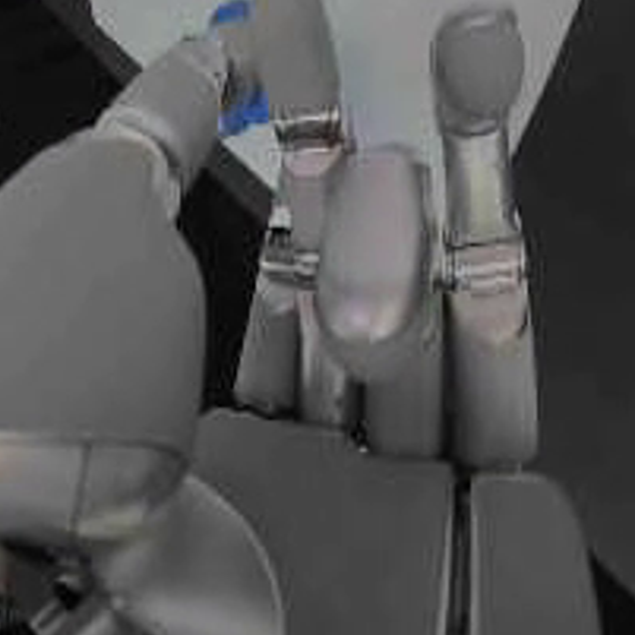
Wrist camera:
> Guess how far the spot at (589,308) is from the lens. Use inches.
About 7.2 in.
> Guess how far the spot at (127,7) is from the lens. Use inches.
About 10.1 in.
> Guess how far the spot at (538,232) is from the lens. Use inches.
About 7.1 in.
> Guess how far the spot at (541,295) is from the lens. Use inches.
About 7.8 in.
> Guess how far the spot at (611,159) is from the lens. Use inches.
About 5.5 in.
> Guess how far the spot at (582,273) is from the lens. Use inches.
About 6.9 in.
